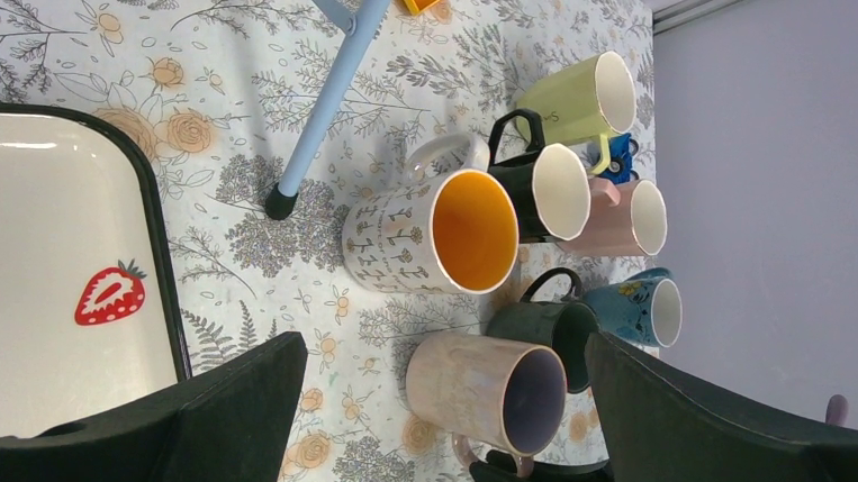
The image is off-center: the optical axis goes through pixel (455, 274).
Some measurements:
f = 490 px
Give the handle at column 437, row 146's location relative to the fingertip point as (x, y, z) in inches; axes follow the camera with x right, y down, z forward.
(-0.5, -4.9, 9.7)
Find the black mug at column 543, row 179 in the camera frame (x right, y down, z forward) and report its coordinates in inches.
(2.9, -3.2, 15.9)
